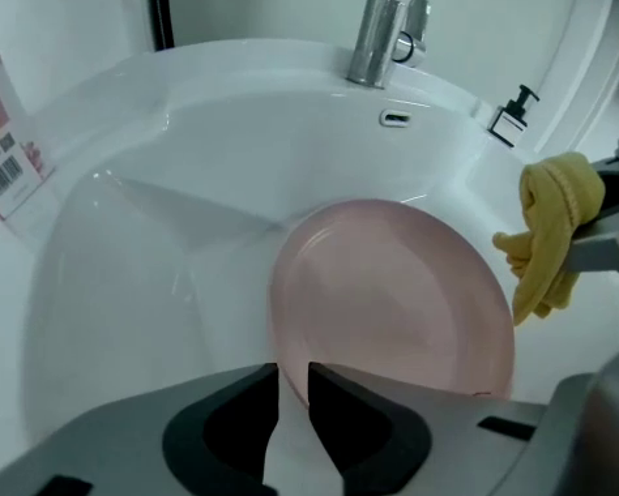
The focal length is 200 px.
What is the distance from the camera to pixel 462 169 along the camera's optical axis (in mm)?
322

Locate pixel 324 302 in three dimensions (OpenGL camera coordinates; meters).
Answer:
(0.013, -0.047, -0.168)

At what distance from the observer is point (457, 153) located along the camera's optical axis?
0.287 metres

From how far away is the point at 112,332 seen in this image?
89mm

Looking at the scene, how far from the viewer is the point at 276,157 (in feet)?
0.552

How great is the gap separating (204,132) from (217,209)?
2.59 inches

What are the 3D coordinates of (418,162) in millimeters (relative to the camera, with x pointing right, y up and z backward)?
(155, 123, -257)

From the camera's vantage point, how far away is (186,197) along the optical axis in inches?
5.69

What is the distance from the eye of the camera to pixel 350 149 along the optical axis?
0.653ft

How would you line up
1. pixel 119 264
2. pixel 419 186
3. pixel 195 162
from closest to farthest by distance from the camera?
pixel 119 264, pixel 195 162, pixel 419 186

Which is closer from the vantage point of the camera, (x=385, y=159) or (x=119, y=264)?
(x=119, y=264)

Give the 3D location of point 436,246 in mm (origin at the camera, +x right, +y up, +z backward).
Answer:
(145, 4, -208)

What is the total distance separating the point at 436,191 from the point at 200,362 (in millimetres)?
403

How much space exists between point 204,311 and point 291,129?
6.82 inches

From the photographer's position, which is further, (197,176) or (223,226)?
(223,226)

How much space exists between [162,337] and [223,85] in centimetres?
20.7

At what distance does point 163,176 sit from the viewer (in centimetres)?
12.6

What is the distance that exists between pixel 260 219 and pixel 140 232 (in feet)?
0.359

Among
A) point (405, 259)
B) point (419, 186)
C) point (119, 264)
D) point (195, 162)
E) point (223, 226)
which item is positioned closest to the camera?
point (119, 264)

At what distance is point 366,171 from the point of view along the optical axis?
0.737ft

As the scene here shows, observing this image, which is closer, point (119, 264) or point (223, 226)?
point (119, 264)

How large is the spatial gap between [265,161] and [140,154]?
0.101 meters

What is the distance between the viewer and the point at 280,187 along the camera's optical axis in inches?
7.35
